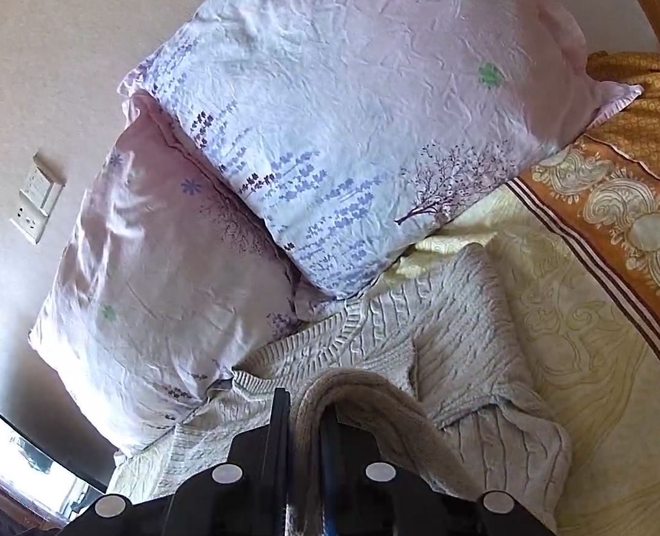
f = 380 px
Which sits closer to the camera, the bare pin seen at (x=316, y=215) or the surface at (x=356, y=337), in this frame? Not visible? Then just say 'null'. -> null
Ranking the surface at (x=90, y=340) and the surface at (x=233, y=132) by distance from the camera, which comes out farther? -> Ranking the surface at (x=90, y=340) and the surface at (x=233, y=132) by depth, the farther comes out as the surface at (x=90, y=340).
Tell me which of the surface at (x=36, y=197) and the surface at (x=361, y=477) is more distant from the lens. -> When the surface at (x=36, y=197) and the surface at (x=361, y=477) are compared by camera distance, the farther is the surface at (x=36, y=197).
Locate a switch plate and estimate the distance from the camera (inches). Not visible? Then just say 'null'. -> (x=39, y=200), 20 in
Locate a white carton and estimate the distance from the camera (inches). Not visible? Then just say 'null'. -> null
